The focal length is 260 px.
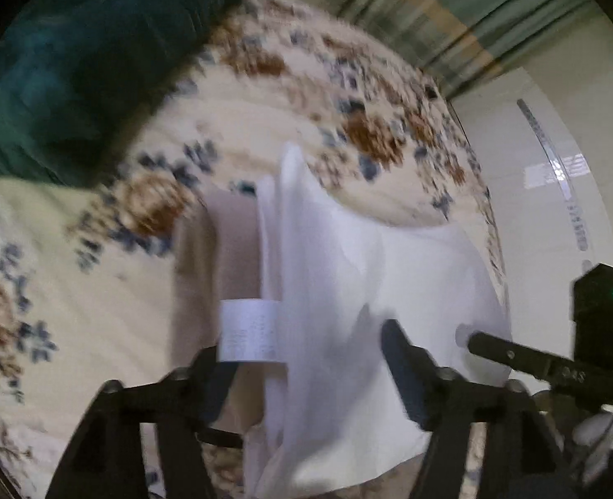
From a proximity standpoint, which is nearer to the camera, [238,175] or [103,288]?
[103,288]

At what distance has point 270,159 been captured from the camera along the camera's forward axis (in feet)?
1.398

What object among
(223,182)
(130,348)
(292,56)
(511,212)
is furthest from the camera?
(511,212)

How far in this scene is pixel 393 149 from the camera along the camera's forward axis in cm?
58.6

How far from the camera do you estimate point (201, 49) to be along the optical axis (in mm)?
397

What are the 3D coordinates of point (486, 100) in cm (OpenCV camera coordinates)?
(90.6, -76.5, 87.6)

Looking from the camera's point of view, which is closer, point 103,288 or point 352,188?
point 103,288

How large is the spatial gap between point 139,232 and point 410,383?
13.74 inches

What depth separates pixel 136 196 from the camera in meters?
0.298

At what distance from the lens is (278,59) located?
51.6 centimetres

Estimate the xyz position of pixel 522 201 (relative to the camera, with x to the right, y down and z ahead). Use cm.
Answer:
(85.1, -19.4, 72.3)

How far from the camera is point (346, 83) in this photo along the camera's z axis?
0.602 meters

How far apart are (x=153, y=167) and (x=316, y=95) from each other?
0.412 m

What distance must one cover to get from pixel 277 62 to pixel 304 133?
0.249 m

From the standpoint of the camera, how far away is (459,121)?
3.313 ft

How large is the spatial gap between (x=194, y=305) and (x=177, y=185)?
17.6cm

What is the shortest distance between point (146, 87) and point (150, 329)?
1.171 feet

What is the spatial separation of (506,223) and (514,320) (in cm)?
38.1

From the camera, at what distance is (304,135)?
18.71 inches

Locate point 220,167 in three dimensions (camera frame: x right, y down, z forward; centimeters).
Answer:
(-13.8, -13.1, 37.5)

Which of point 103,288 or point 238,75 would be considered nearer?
point 103,288

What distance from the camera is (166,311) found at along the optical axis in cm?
28.9

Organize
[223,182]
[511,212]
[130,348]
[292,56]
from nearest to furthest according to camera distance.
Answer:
1. [130,348]
2. [223,182]
3. [292,56]
4. [511,212]
